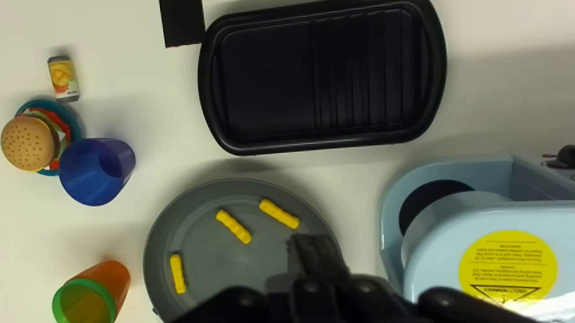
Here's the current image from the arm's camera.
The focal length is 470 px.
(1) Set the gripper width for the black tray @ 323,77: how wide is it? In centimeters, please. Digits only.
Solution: 15.5
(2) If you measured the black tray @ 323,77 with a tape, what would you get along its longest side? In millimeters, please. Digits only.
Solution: 265
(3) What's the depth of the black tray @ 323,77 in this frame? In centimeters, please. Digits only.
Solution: 52.3
